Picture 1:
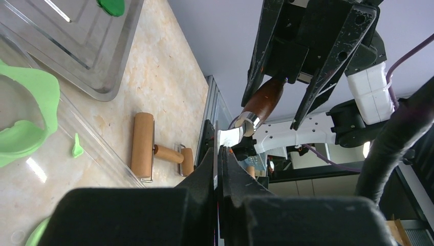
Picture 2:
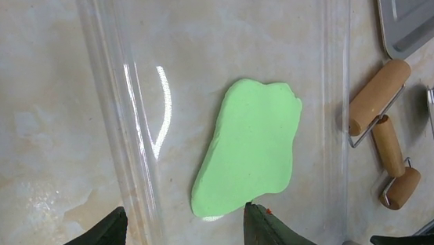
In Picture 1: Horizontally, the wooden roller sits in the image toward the left.
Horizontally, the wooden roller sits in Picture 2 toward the right.
